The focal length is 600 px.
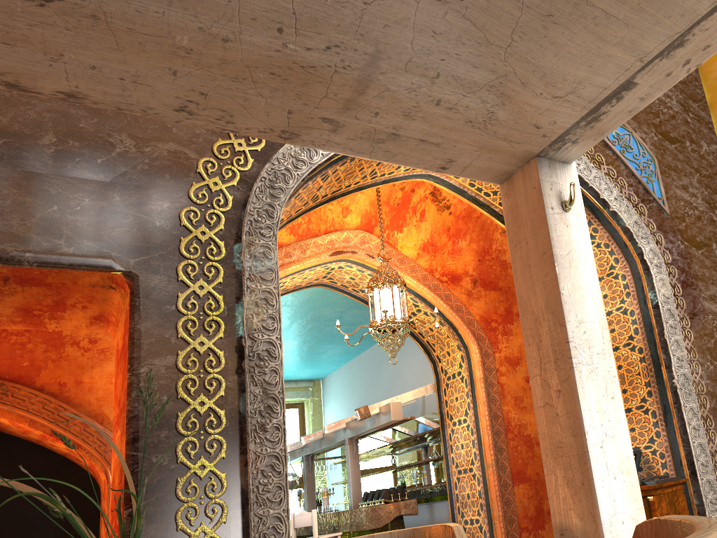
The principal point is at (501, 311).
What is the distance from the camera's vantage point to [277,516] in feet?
10.8

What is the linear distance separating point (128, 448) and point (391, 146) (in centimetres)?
222

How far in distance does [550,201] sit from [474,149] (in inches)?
13.8

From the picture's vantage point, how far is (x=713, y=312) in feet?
21.2

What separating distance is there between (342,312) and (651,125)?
19.3ft

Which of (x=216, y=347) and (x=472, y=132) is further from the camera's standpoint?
(x=216, y=347)

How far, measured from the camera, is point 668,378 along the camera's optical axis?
5.68 meters

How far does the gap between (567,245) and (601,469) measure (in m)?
0.83

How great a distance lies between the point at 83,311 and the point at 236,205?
115 cm

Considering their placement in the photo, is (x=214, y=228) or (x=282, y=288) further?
(x=282, y=288)

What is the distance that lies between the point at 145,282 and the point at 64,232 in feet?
1.50

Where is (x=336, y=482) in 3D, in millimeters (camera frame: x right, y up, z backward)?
(-3801, -3976, -13913)

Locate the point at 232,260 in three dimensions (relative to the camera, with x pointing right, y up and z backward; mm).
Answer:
(-1661, 316, -3664)

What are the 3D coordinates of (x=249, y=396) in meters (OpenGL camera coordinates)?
(-1.43, -0.48, -3.39)

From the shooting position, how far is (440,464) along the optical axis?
32.9ft

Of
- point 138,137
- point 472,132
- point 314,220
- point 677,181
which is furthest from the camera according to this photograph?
point 314,220

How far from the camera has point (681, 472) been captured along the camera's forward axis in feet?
18.0

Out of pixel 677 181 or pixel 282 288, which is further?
pixel 282 288

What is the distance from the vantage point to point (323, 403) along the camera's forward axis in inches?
585

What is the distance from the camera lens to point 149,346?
3262 mm

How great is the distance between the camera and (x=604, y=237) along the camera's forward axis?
6.13 meters

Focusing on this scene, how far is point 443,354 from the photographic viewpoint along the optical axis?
8966mm

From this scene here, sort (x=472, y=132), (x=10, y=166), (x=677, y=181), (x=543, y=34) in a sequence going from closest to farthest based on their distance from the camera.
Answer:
(x=543, y=34)
(x=472, y=132)
(x=10, y=166)
(x=677, y=181)
